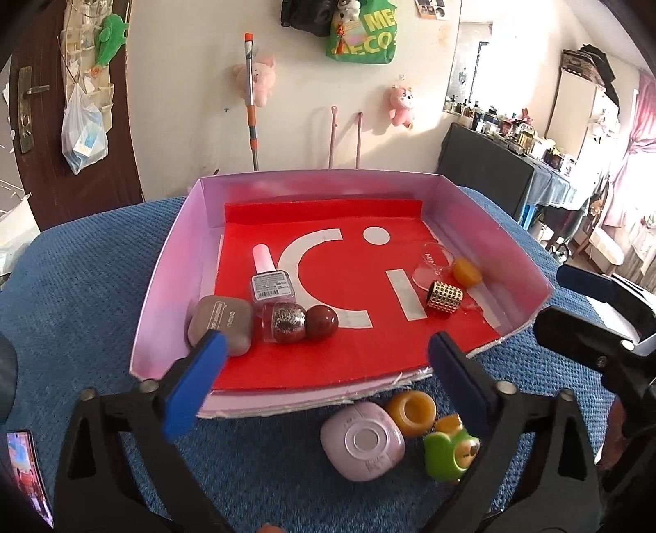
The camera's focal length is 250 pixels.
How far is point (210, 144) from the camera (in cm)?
109.2
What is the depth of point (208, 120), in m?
1.005
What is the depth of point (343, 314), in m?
0.216
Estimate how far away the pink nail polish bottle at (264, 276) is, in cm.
21.4
